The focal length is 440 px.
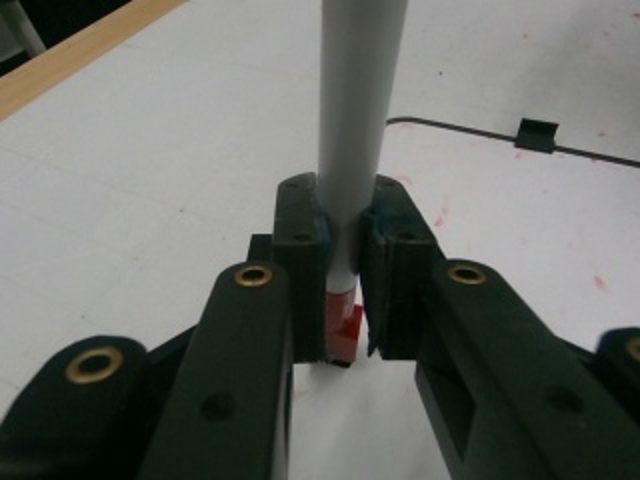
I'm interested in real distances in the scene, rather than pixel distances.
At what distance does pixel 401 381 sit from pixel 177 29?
1.014 feet

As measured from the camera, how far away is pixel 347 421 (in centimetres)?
12.5

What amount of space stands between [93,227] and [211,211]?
0.053 metres

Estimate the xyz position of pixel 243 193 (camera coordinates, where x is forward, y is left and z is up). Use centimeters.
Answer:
(19.7, 3.5, 2.1)

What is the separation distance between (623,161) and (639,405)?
170mm

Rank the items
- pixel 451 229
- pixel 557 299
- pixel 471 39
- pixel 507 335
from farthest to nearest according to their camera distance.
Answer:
pixel 471 39
pixel 451 229
pixel 557 299
pixel 507 335

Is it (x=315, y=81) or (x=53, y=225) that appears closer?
(x=53, y=225)

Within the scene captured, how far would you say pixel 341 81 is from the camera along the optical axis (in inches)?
2.90

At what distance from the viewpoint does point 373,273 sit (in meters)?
0.091

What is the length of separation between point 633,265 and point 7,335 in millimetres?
226

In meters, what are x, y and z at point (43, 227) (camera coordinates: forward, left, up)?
(0.193, 0.125, 0.006)

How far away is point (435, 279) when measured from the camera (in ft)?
0.249

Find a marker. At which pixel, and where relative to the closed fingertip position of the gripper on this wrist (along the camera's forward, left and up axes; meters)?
(359,121), offset (-0.029, -0.004, 0.017)

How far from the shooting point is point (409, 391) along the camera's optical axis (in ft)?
0.424

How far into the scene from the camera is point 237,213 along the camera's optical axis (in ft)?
0.621

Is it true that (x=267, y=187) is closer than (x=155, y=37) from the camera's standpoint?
Yes

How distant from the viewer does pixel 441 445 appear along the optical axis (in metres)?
0.078

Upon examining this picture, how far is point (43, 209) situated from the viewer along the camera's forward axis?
0.201 metres
